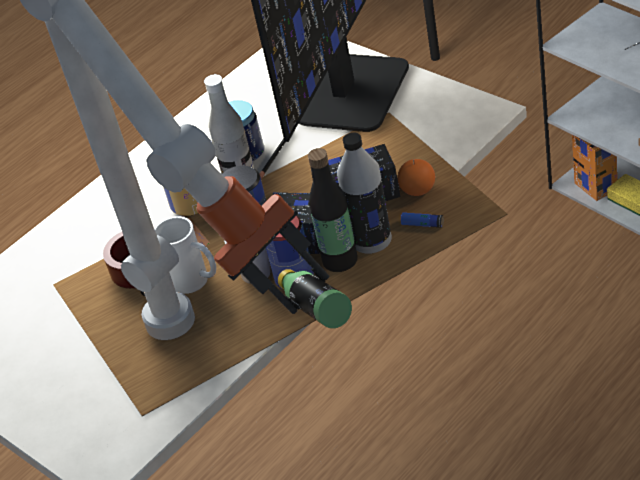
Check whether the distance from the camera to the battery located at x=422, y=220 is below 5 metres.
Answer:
yes
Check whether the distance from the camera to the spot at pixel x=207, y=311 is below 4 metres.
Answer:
yes
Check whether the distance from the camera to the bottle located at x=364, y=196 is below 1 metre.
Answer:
no
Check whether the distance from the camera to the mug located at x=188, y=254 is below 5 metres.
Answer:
yes
